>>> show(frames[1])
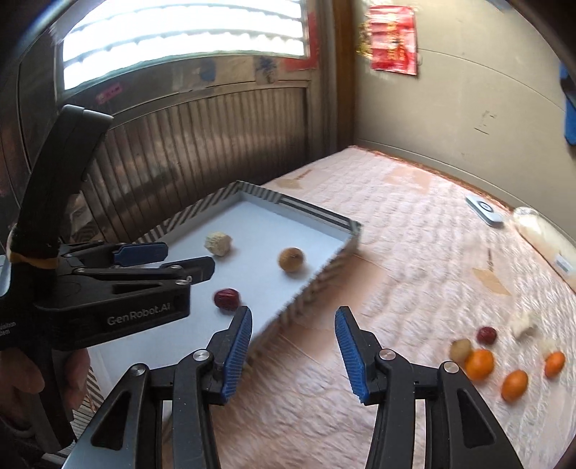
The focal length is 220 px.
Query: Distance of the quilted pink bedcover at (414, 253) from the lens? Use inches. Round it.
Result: roughly 10 in
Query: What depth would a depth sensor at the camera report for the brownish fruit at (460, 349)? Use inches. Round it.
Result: roughly 5 in
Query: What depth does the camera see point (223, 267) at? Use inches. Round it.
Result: roughly 10 in
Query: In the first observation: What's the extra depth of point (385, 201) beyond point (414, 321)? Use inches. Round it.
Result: roughly 7 in
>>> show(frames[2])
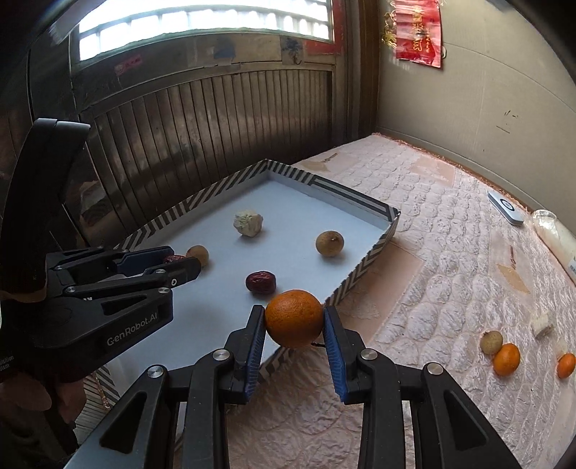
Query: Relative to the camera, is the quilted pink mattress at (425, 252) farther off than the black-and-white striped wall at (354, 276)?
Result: yes
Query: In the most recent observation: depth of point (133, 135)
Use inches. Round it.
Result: roughly 10 in
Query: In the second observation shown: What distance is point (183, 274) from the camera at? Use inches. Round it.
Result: roughly 6 in
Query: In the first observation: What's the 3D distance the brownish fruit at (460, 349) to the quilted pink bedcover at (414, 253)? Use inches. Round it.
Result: roughly 6 in
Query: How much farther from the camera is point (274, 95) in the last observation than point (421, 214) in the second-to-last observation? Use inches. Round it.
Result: 3 in
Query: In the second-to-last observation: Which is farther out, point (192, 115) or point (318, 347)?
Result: point (192, 115)
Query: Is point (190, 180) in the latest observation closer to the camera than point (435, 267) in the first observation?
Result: no
